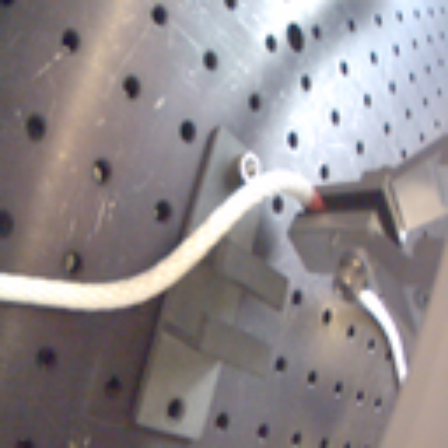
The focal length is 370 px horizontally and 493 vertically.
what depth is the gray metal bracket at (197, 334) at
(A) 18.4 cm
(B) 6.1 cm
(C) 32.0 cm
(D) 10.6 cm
(D)
